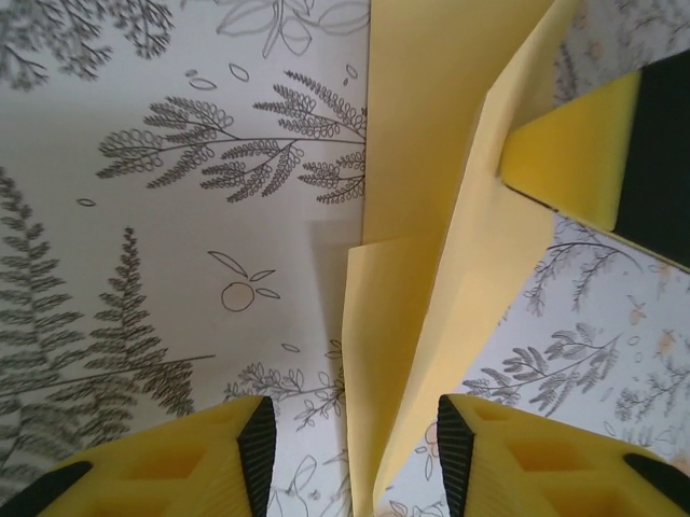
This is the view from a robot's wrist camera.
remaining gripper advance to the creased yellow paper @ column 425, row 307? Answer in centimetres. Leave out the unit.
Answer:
4.9
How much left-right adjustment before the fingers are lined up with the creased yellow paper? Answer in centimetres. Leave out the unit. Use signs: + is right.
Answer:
2.3
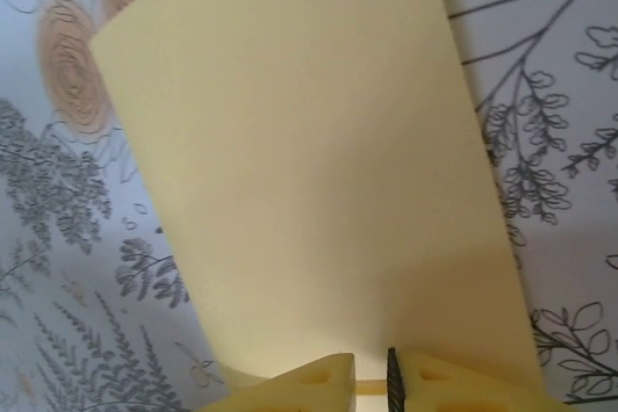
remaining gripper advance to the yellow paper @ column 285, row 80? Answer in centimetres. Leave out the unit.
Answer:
2.6
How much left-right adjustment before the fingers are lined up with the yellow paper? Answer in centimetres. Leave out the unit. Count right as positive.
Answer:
-1.8
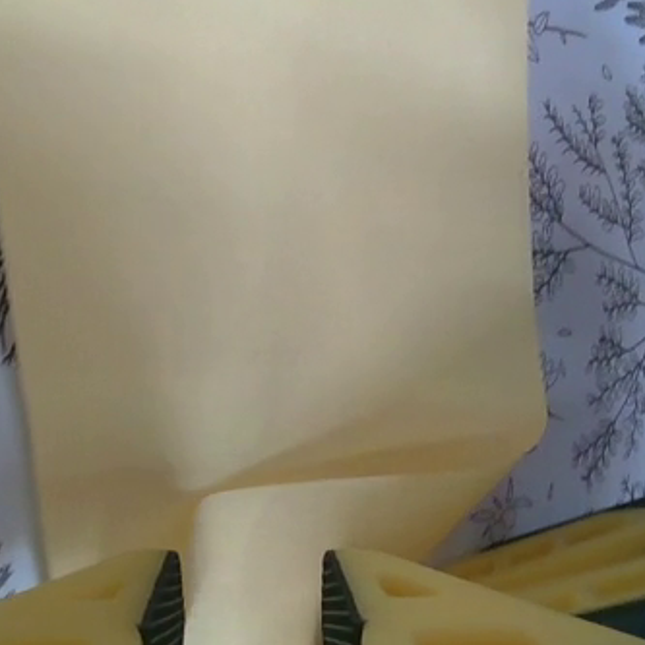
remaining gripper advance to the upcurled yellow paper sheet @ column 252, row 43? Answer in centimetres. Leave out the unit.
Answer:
5.7
